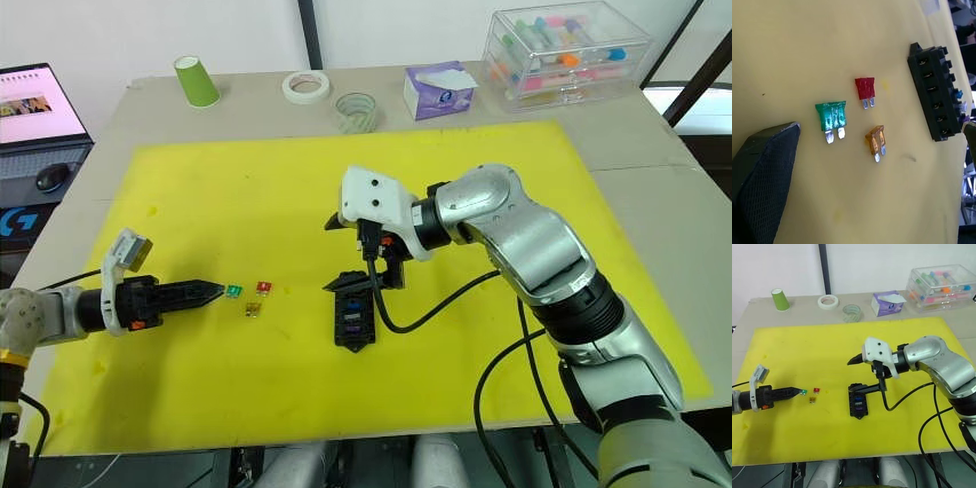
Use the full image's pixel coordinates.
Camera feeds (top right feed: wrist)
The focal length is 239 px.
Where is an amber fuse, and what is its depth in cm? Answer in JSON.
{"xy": [874, 139], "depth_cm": 14.2}
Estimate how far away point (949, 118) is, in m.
0.245
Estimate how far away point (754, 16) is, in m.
0.091
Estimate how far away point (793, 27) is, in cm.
10.8
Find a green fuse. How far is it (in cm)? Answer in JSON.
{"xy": [831, 116], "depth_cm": 11.5}
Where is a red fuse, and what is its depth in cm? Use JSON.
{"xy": [864, 87], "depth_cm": 14.7}
